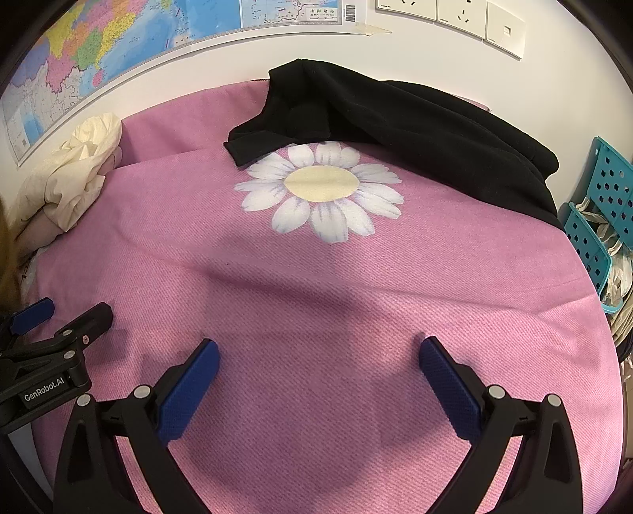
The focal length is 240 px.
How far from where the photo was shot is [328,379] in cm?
10.7

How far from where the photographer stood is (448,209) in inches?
7.06

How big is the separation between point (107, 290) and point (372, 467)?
21.0 centimetres

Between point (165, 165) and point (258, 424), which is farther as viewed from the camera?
point (165, 165)

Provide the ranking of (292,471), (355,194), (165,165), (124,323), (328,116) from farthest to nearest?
(165,165)
(328,116)
(355,194)
(124,323)
(292,471)

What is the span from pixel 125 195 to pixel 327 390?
29.6cm

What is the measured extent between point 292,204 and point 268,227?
0.030 m

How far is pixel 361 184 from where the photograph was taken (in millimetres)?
198

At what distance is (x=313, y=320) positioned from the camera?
0.412 ft

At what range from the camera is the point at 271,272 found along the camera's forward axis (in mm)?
141

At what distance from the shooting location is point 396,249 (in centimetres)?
15.4

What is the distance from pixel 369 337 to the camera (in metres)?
0.119

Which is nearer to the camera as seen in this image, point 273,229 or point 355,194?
point 273,229

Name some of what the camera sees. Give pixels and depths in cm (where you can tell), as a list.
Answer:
- printed white daisy (321, 190): 19.3 cm
- pink blanket (317, 285): 13.2 cm
- black garment (415, 131): 20.2 cm
- teal perforated basket (601, 206)

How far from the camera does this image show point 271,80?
0.239 metres

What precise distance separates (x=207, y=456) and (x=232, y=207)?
0.567ft

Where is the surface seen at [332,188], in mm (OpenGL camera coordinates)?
(13, 71, -195)

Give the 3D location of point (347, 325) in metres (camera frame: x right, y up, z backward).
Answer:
(0.015, -0.026, -0.123)
